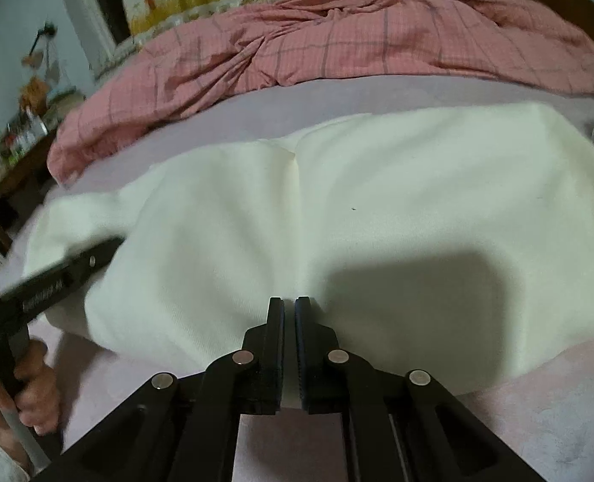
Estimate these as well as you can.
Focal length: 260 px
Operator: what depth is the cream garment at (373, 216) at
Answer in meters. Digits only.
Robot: 0.125
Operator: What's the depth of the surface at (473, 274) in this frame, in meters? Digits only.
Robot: 0.103
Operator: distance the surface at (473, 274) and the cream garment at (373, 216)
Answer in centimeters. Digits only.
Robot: 5.8
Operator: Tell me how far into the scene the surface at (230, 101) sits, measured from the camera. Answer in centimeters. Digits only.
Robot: 48.2
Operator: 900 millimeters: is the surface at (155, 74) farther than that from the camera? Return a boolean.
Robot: False
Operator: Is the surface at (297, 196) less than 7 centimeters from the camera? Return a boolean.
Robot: False
